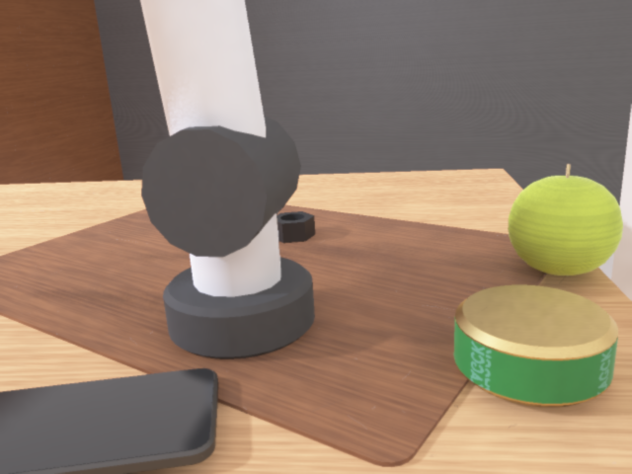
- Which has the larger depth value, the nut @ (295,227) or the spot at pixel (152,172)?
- The nut @ (295,227) is further away.
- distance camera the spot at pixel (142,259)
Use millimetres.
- I'd estimate 542 millimetres.
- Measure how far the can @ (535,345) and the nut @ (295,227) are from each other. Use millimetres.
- I get 309 millimetres.
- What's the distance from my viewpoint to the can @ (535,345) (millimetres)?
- It's about 286 millimetres away.
